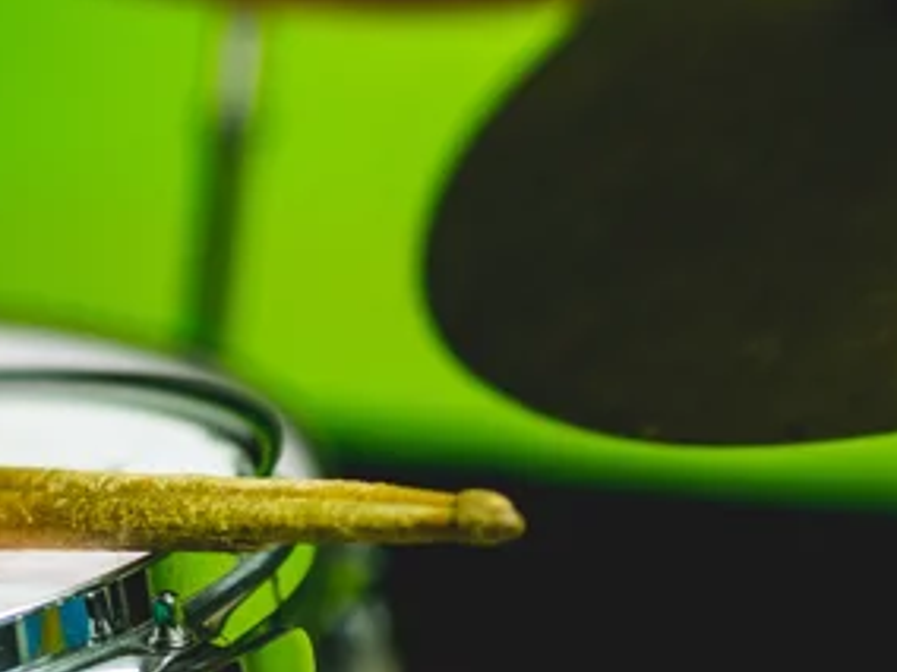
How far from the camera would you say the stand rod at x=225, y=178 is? 115.9cm
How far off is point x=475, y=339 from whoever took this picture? 69.0cm
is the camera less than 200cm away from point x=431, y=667 Yes
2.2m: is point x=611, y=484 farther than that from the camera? No
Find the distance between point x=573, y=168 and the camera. 72.5cm
